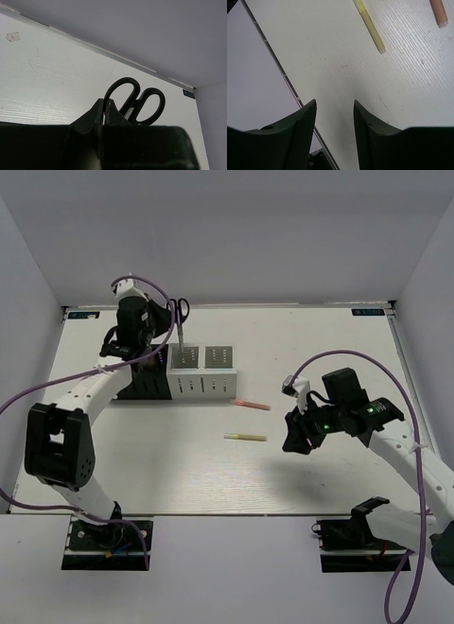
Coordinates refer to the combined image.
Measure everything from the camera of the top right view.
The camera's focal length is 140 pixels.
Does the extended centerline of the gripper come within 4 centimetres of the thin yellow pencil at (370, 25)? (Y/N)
N.

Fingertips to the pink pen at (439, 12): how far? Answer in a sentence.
The gap is 21.4 centimetres.

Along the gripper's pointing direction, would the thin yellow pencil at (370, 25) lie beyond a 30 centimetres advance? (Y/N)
N.

